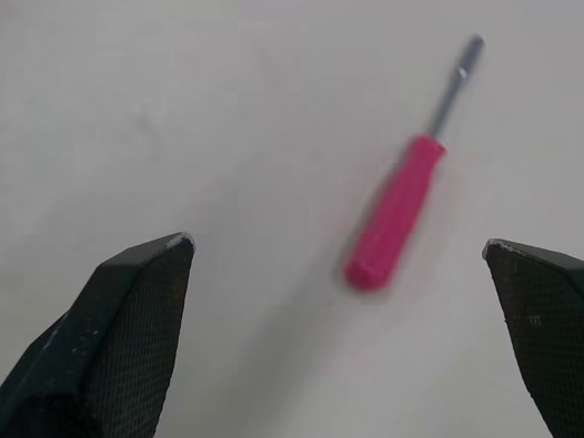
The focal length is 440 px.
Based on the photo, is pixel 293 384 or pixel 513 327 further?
pixel 293 384

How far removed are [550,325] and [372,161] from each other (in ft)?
0.483

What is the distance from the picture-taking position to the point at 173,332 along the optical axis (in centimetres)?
8.9

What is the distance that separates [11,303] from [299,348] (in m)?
0.113

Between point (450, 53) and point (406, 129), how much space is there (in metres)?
0.060

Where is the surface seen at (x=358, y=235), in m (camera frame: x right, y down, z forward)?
(0.031, 0.008, 0.202)

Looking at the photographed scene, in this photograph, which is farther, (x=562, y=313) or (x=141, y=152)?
(x=141, y=152)

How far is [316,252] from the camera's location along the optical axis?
0.196 meters

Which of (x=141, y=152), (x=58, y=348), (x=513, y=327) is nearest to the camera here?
(x=58, y=348)

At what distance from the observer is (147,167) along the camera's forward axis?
0.640 feet

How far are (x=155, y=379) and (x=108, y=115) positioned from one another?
154mm

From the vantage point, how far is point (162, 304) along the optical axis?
82mm

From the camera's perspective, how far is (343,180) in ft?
0.686

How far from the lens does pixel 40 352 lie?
60 millimetres

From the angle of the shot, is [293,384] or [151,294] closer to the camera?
[151,294]

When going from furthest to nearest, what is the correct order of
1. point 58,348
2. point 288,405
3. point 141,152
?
point 141,152 > point 288,405 > point 58,348

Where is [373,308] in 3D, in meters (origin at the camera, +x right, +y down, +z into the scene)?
(0.036, 0.040, 0.191)

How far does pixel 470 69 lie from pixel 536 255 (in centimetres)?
19.6

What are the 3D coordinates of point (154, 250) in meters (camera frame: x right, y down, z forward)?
(-0.026, 0.006, 0.085)

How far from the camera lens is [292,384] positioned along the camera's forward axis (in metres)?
0.170

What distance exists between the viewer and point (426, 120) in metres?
0.227

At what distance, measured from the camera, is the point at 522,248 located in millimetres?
86

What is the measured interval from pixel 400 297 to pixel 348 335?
30 millimetres
